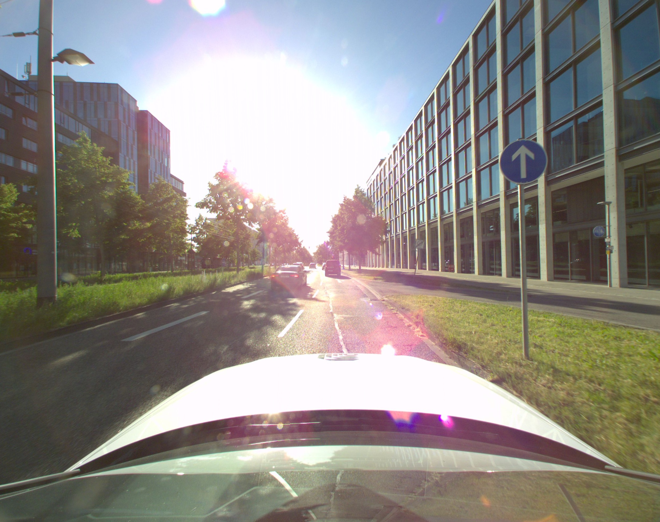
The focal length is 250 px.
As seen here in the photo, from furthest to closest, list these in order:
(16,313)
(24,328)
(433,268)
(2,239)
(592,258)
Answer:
(433,268) > (2,239) > (592,258) > (16,313) > (24,328)

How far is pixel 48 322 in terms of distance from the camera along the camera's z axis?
537 cm

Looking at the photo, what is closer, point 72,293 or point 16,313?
point 16,313

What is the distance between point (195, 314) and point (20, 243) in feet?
95.7

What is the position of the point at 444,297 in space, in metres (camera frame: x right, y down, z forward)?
(4.31, 1.47, 9.65)

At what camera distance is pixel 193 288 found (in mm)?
11452

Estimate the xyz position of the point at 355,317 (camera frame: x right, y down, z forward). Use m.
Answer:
(0.58, 1.58, 6.76)

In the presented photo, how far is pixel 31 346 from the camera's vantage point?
15.2 feet

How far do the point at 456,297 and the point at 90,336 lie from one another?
38.0 feet

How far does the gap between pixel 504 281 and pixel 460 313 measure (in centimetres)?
1460

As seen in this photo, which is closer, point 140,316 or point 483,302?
point 140,316

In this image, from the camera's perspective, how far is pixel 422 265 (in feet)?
156

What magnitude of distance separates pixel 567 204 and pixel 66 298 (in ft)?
87.8

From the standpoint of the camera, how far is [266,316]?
711 cm

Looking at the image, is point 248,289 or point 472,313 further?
point 248,289

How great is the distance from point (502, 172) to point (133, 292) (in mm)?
11023

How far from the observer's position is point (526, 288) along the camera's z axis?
45.6 ft

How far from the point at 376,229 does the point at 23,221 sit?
3254 cm

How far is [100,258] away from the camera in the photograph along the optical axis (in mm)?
49082

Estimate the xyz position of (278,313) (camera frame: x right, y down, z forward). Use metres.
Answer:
(-1.73, 1.63, 7.56)

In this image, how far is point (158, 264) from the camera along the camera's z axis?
222 ft

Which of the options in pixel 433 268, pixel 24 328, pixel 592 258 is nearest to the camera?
pixel 24 328

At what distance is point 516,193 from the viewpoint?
20.4 meters
